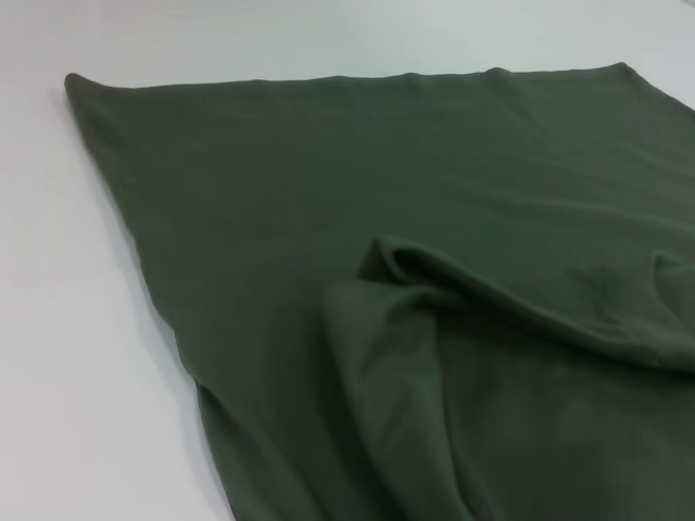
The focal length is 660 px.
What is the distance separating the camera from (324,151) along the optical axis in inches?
17.04

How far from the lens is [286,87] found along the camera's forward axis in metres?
0.50

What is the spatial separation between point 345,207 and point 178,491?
0.20 m

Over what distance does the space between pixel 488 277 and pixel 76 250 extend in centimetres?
20.6

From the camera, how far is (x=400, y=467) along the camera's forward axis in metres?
0.25

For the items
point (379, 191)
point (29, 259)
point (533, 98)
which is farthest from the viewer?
point (533, 98)

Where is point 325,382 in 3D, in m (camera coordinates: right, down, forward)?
(-0.006, 0.049, 0.274)

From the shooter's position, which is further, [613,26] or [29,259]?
[613,26]

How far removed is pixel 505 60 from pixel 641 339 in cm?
38.6

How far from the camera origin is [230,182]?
1.264 feet

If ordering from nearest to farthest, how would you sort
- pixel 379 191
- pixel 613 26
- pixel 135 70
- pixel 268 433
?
1. pixel 268 433
2. pixel 379 191
3. pixel 135 70
4. pixel 613 26

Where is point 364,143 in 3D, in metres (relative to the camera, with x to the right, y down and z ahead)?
(0.017, -0.082, 0.449)

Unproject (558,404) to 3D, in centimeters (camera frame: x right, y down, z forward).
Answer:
(9.7, 6.2, 29.4)

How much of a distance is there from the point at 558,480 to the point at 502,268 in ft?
0.41

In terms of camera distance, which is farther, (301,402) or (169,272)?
(169,272)

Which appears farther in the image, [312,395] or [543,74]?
[543,74]

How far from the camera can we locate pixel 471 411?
0.928 feet

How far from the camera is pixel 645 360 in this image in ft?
1.06

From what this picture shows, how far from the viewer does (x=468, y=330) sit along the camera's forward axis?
0.32 m

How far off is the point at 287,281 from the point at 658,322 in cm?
19.1

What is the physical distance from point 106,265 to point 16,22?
323 millimetres

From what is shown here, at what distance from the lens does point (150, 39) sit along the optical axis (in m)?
0.54

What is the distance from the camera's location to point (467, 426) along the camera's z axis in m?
0.28
